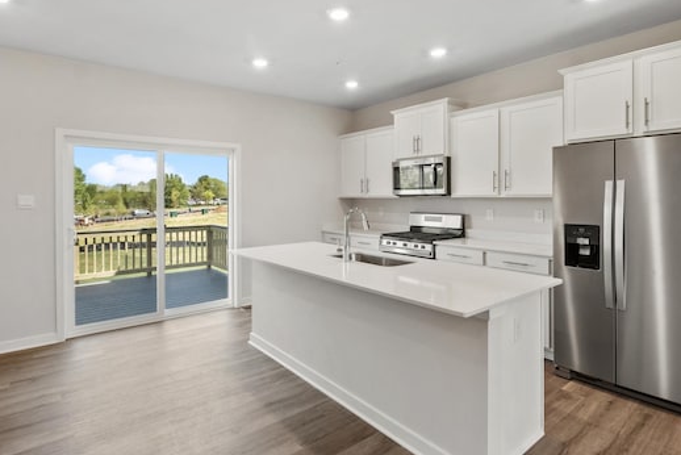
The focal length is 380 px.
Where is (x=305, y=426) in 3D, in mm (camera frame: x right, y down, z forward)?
(-221, 1207, 2344)

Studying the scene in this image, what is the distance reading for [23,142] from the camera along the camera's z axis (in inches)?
128

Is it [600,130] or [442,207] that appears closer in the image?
[600,130]

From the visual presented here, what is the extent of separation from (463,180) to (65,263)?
4189 mm

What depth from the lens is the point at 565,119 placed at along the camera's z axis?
3123mm

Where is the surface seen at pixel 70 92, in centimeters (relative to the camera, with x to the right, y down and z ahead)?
(-265, -132, 345)

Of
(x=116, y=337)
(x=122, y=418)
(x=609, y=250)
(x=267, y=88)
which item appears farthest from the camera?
(x=267, y=88)

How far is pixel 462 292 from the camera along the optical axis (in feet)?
6.22

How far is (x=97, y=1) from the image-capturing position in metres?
2.42

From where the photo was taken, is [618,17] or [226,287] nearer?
[618,17]

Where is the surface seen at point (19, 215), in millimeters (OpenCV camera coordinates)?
(-2973, -115, 3281)

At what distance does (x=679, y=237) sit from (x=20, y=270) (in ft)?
16.9

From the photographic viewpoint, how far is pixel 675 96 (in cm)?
265

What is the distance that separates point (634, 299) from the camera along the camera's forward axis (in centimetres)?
272

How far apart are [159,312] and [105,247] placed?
934 millimetres

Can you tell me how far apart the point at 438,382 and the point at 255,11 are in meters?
2.69

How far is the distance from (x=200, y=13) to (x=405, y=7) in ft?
4.91

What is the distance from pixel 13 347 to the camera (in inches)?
130

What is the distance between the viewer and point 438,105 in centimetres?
424

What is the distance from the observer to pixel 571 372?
3083 mm

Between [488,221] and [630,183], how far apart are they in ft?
5.53

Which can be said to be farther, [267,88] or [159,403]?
[267,88]

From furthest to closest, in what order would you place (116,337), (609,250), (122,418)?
1. (116,337)
2. (609,250)
3. (122,418)
